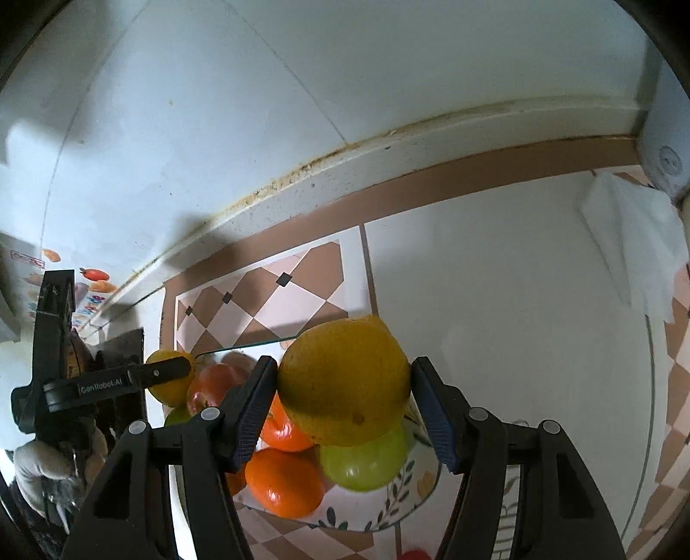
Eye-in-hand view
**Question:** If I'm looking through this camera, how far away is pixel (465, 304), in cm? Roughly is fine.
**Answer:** 17

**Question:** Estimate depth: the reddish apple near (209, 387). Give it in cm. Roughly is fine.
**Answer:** 18

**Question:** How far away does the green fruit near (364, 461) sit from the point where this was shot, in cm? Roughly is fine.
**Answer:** 12

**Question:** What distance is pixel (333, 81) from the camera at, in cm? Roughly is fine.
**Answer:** 13

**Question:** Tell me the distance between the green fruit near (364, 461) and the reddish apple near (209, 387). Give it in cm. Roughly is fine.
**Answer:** 13

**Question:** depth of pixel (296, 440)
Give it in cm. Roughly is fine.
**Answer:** 15

